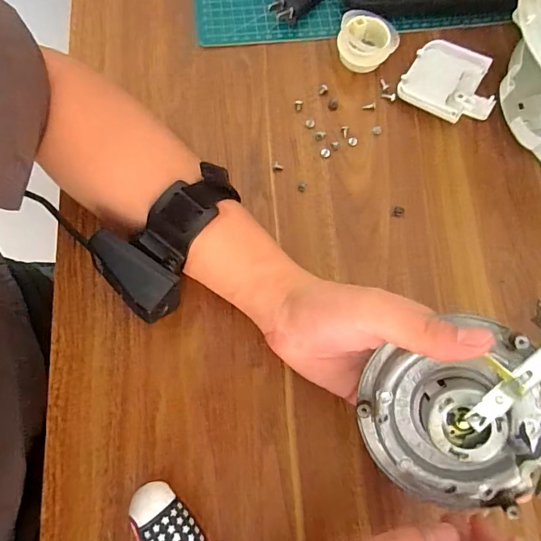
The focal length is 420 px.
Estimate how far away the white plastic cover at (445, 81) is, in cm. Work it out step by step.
Endpoints: (402, 74), (491, 112)
Real size ≈ 8.7 cm
Size in the image = √((491 - 402)² + (112 - 74)²) = 97 px
Distance from the camera = focal length × real size / size in the image = 420 × 8.7 / 97 = 37.7 cm
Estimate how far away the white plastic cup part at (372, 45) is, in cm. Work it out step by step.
Endpoints: (362, 10), (362, 73)
Real size ≈ 5.8 cm
Size in the image = 73 - 10 = 63 px
Distance from the camera = focal length × real size / size in the image = 420 × 5.8 / 63 = 38.7 cm
